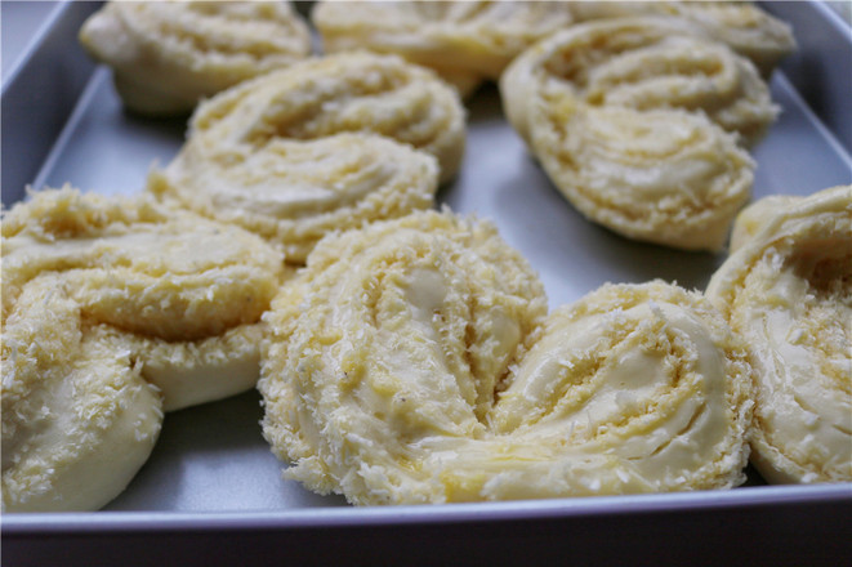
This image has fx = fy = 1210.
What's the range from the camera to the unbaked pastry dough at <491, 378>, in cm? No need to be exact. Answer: 28
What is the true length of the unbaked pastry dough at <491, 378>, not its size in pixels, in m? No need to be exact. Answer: 0.11
